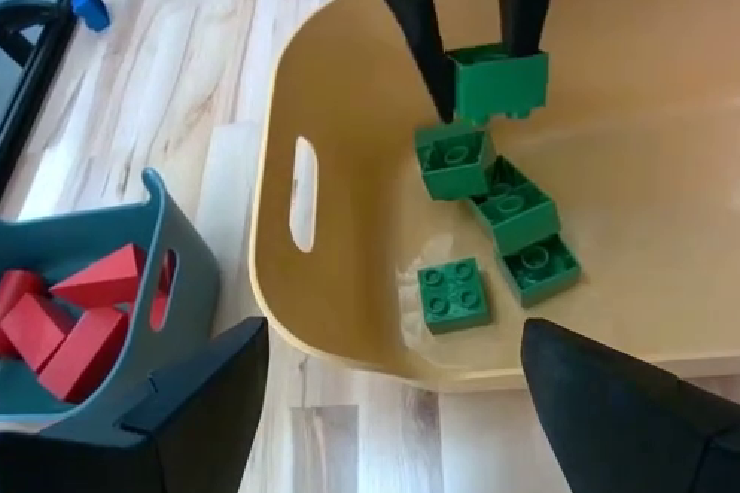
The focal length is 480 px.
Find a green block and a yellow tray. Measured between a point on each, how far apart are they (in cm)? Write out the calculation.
Green block: at (450, 280), depth ≈ 25.8 cm
Yellow tray: at (669, 146), depth ≈ 27.0 cm
Offset across the image ≈ 14.7 cm
Depth offset = 27.0 - 25.8 = 1.2 cm
Straight-line distance = sqrt(offset across the image^2 + depth offset^2) = sqrt(14.7^2 + 1.2^2) = 14.7 cm
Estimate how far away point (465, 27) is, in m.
0.247
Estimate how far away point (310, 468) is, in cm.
25.5
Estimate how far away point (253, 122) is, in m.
0.393
